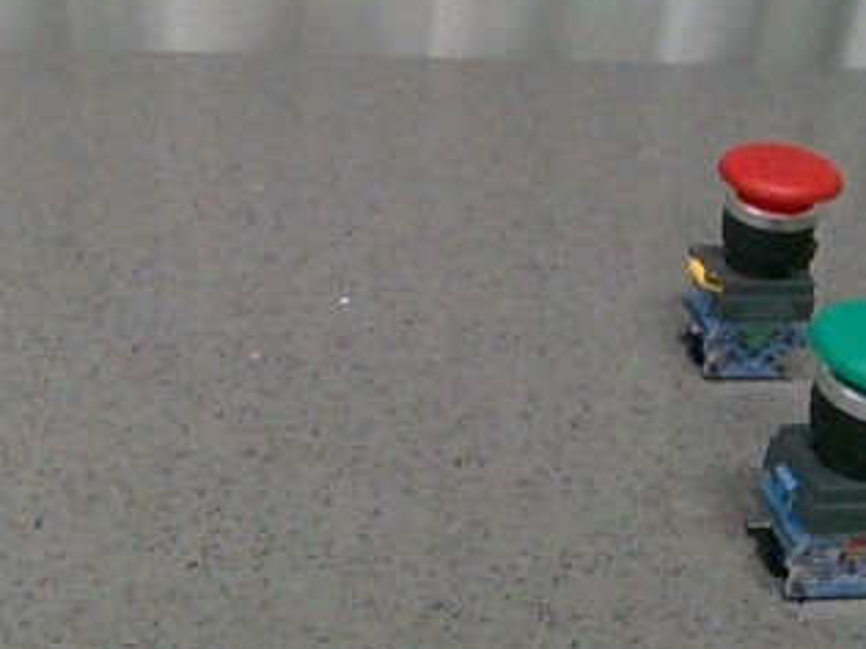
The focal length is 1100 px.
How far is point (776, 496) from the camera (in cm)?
29.6
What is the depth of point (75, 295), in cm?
42.3
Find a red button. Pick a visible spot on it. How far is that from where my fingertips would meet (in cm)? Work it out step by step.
Where the fingertips would meet: pixel (403, 495), depth ≈ 10.2 cm
Red button: pixel (782, 180), depth ≈ 34.6 cm
Forward = object depth - fingertip depth = 34.6 - 10.2 = 24.4 cm
Right of the fingertips ≈ 14.1 cm
Down from the fingertips ≈ -4.8 cm
Distance = sqrt(forward^2 + right^2 + down^2) = sqrt(24.4^2 + 14.1^2 + (-4.8)^2) = 28.6 cm
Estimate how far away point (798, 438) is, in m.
0.293
